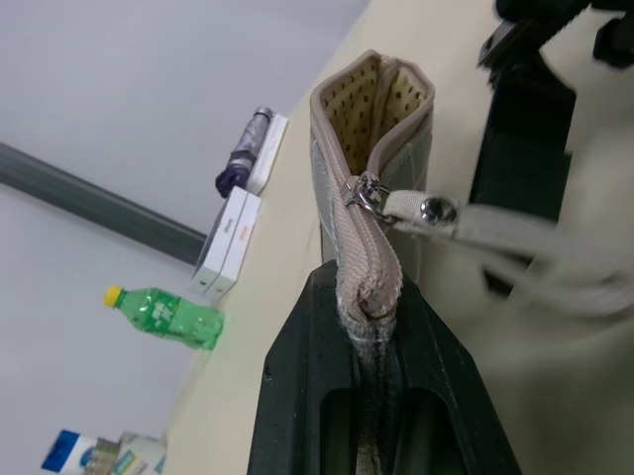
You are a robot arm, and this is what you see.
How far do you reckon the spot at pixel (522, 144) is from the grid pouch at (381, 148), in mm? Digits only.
44

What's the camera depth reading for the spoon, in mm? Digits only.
No spoon in this image

